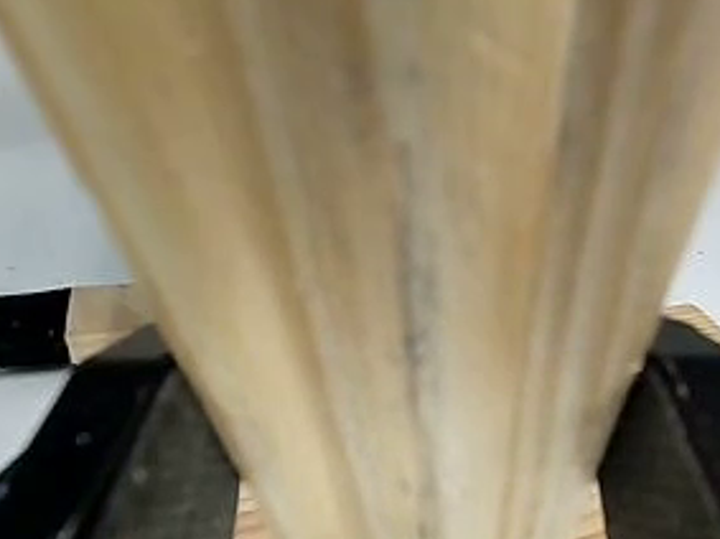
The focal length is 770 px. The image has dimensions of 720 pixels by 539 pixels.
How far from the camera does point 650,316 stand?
0.220ft

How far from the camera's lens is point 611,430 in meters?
0.08

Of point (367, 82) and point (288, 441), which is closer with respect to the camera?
point (367, 82)

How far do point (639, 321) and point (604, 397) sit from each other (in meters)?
0.01

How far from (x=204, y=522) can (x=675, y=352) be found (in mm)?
50

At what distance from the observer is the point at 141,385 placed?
74mm

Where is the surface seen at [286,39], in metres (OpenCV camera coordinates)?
(-0.005, -0.015, 0.050)

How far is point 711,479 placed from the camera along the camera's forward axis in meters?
0.06

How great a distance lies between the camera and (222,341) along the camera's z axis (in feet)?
0.22

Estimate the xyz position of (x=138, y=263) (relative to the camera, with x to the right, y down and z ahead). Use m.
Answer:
(-0.018, 0.000, 0.065)

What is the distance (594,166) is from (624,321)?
1.8cm

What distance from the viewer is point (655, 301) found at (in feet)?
0.21

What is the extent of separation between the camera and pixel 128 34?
5.1 cm

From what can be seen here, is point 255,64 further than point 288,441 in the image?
No

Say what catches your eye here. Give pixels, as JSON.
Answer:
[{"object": "raised leg", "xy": [390, 125]}]

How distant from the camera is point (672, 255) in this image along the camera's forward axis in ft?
0.20

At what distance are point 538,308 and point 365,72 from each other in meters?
0.02
